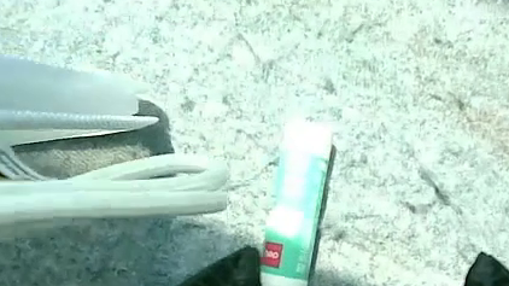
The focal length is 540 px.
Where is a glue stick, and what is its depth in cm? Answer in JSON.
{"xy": [306, 143], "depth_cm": 22.2}
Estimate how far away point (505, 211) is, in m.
0.217
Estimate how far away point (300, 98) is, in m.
0.238
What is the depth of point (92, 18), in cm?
25.9
